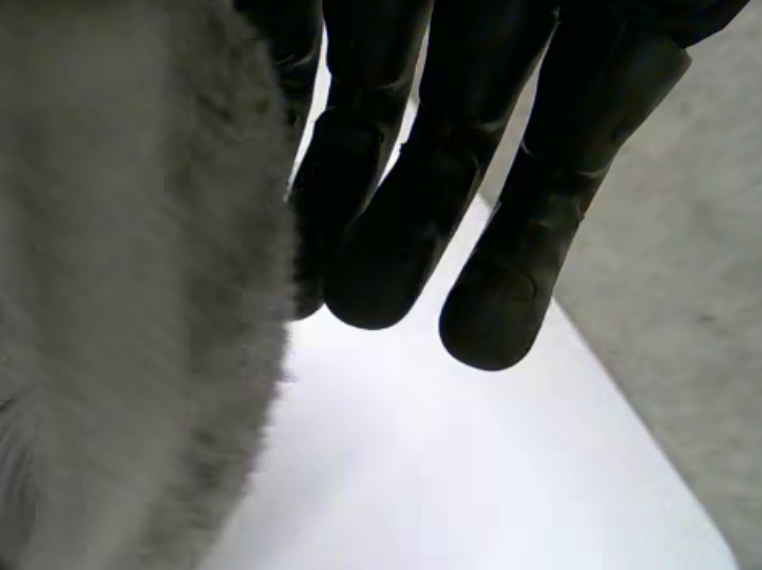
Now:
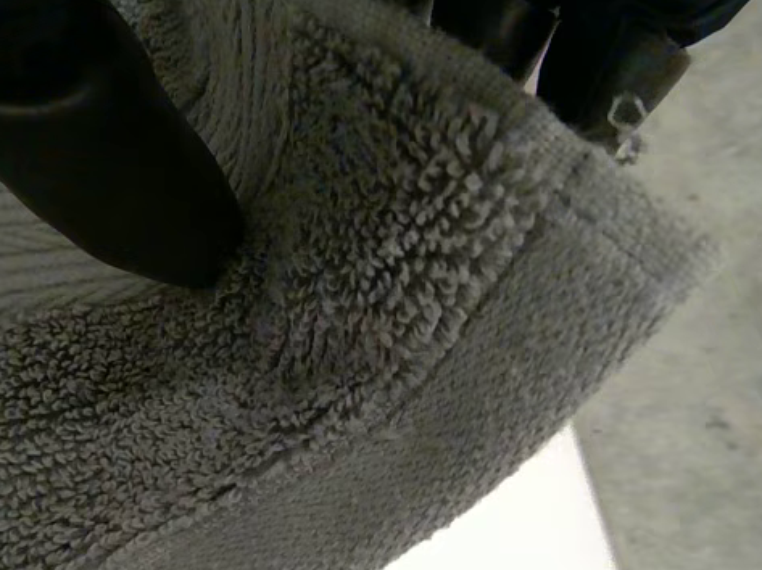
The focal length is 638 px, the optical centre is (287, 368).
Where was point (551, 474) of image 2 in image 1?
[581, 398]
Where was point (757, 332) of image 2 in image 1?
[711, 239]
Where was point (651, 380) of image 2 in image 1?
[643, 300]
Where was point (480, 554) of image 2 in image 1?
[529, 473]
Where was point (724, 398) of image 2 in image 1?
[703, 297]
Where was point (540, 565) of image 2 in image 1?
[585, 470]
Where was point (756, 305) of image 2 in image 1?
[703, 218]
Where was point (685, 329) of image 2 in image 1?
[655, 252]
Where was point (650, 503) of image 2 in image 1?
[674, 396]
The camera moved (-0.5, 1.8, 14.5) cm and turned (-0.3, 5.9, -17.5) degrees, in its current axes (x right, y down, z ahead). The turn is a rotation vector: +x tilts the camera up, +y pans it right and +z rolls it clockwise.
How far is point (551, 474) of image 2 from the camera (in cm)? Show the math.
Same point in image 1: (581, 398)
Lens distortion: small
With the camera's turn undone = (581, 398) rotated by (0.3, -5.9, 17.5) degrees = (485, 467)
Parallax in x = 485 - 551 = -66 px
Pixels from centre = 485 - 287 = 198 px
Depth = (focal length × move right - pixels from centre × move ahead) / parallax = (638 × (-0.5) - 198 × 14.5) / (-66) = (-319 - 2871) / (-66) = -3190 / (-66) = 48.3 cm
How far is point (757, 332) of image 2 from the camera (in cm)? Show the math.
Same point in image 1: (711, 239)
Lens distortion: small
With the camera's turn undone = (711, 239) rotated by (0.3, -5.9, 17.5) degrees = (641, 359)
Parallax in x = 641 - 757 = -116 px
Pixels from centre = 641 - 287 = 354 px
Depth = (focal length × move right - pixels from centre × move ahead) / parallax = (638 × (-0.5) - 354 × 14.5) / (-116) = (-319 - 5133) / (-116) = -5452 / (-116) = 47.0 cm
